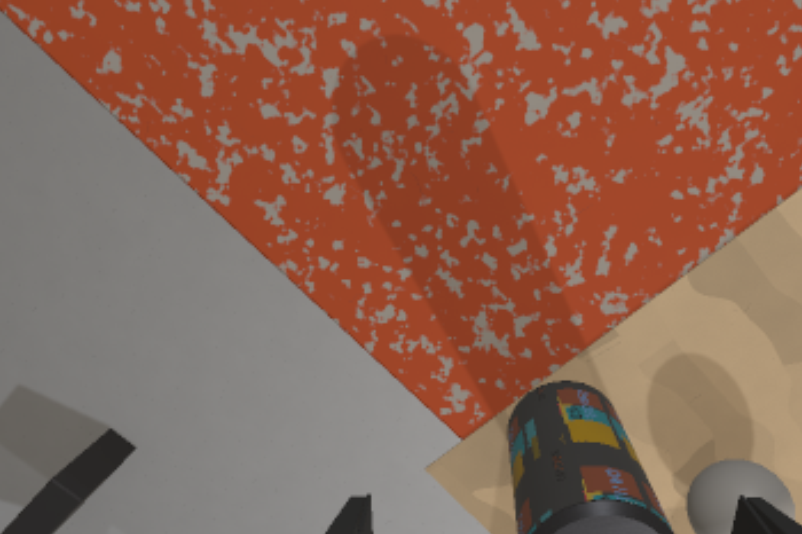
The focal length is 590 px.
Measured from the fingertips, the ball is 0.211 metres away.
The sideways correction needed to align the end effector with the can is 0.026 metres to the right.
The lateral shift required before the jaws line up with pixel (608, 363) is 0.063 metres to the right.
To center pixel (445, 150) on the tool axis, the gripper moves 0.030 metres to the left and 0.080 metres up.
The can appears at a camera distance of 0.232 metres.
